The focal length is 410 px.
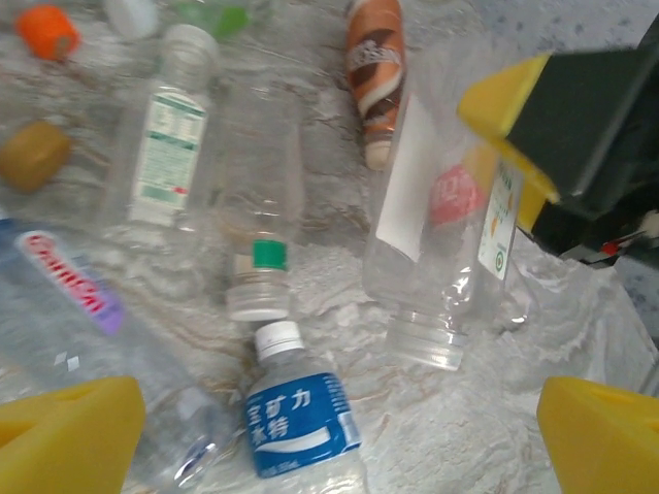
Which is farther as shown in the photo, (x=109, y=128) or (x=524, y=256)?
(x=524, y=256)

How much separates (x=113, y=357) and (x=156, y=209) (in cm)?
9.6

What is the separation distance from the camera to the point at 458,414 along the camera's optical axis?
360 mm

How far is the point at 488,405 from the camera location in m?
0.38

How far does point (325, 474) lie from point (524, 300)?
1.074ft

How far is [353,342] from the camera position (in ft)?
1.07

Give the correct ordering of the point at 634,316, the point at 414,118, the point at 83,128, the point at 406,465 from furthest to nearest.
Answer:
the point at 634,316, the point at 406,465, the point at 83,128, the point at 414,118

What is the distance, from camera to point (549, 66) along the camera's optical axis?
0.513ft

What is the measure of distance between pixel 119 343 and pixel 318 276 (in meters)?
0.15

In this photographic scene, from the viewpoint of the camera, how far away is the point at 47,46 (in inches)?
10.02

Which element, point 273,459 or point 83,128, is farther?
point 83,128

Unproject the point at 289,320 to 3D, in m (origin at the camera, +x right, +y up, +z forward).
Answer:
(-0.030, -0.055, 0.306)

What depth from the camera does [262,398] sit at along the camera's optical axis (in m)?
0.24

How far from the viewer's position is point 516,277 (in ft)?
1.50

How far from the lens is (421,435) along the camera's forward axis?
334 millimetres

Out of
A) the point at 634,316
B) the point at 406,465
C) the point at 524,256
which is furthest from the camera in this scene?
the point at 634,316

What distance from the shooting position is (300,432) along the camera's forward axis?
22.6cm

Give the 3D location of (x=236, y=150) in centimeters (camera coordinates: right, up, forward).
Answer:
(-7.4, 7.8, 32.5)

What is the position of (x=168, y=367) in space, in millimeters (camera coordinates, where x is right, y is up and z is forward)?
(-102, -76, 256)

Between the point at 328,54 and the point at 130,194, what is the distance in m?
0.28

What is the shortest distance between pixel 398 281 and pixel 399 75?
0.25 m

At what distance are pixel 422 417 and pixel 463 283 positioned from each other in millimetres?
197
